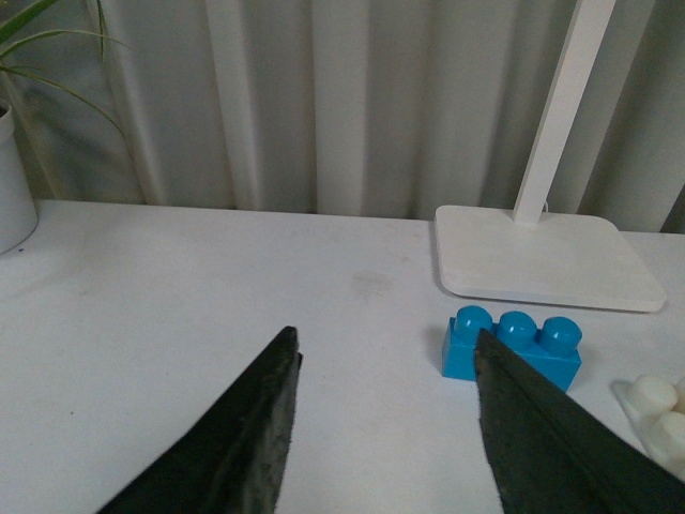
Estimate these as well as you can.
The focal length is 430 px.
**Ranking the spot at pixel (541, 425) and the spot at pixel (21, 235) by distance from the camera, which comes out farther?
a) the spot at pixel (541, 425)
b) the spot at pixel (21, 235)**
b) the spot at pixel (21, 235)

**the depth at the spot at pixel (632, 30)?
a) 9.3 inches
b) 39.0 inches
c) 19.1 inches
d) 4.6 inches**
c) 19.1 inches

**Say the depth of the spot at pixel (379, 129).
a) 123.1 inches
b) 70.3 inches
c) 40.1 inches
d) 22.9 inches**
d) 22.9 inches

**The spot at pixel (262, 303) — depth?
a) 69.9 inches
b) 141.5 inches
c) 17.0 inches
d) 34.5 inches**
c) 17.0 inches

